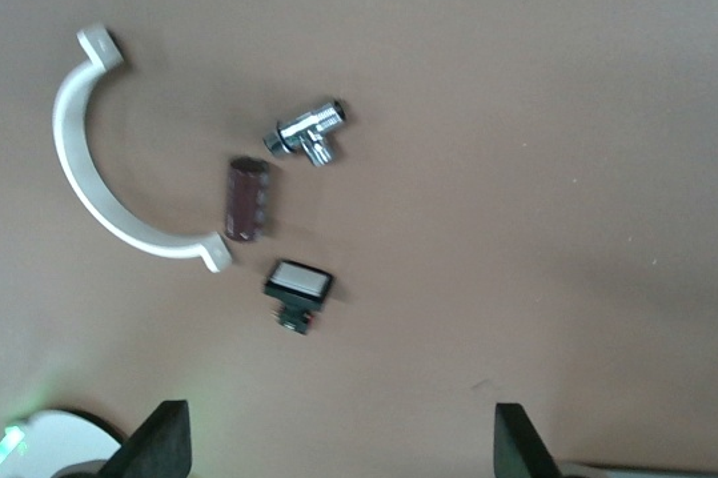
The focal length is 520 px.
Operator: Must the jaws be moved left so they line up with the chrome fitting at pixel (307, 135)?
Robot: yep
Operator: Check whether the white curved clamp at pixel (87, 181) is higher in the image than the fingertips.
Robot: Yep.
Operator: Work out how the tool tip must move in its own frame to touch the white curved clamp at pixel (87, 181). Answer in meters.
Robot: You'd move 0.226m left, 0.084m up and 0.264m forward.
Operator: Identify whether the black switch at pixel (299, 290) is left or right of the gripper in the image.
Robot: My answer: left.
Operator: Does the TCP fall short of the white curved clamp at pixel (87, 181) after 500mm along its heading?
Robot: nope
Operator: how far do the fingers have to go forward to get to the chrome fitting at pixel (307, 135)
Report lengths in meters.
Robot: 0.203m or so.
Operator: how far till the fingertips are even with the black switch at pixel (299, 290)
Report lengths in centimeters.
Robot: Approx. 24.2cm.
